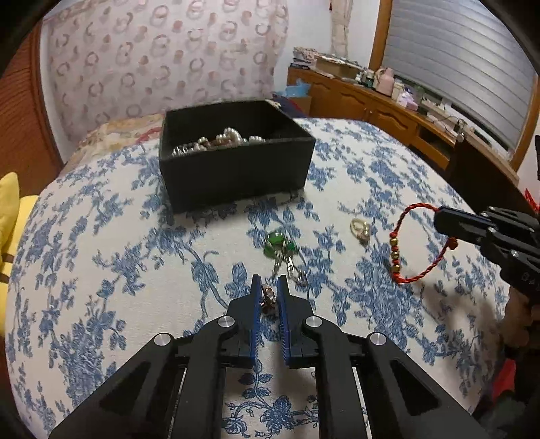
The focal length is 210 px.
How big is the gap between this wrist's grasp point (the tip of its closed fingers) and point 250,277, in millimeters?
15

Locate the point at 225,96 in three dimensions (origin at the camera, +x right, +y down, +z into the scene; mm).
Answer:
(-438, -1322, 1715)

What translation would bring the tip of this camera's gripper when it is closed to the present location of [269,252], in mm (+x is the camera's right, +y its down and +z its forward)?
(0, -18, 21)

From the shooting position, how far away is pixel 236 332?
0.077 m

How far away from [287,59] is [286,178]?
2.294 metres

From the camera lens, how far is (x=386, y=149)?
31.1cm

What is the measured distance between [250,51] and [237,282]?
216.8 cm

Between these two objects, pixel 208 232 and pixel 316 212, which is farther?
pixel 316 212

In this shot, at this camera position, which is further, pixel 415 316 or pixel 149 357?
pixel 415 316

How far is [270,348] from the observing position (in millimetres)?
108

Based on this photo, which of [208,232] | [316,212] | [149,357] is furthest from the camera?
[316,212]

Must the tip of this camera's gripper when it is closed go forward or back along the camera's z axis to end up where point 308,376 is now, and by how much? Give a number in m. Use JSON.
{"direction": "back", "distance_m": 0.032}

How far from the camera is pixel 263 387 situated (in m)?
0.092

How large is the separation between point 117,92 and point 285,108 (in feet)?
4.961

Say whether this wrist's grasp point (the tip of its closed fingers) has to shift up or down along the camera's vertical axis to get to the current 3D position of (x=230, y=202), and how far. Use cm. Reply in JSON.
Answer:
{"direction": "up", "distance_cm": 5.9}

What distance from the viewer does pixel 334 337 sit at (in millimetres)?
68

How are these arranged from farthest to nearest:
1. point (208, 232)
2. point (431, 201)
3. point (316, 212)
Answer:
1. point (431, 201)
2. point (316, 212)
3. point (208, 232)

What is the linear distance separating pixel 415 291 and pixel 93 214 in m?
0.314

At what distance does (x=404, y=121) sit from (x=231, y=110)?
4.210ft

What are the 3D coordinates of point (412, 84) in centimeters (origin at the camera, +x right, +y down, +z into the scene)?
(117.2, -118.7, 107.6)

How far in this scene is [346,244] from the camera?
0.538ft

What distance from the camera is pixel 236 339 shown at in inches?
2.87

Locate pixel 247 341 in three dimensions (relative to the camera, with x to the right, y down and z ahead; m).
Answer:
(-0.009, 0.043, 0.072)

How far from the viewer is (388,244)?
0.168 meters

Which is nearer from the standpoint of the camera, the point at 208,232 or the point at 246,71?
the point at 208,232

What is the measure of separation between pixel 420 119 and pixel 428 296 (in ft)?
4.263

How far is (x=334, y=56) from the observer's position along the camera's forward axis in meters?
1.264
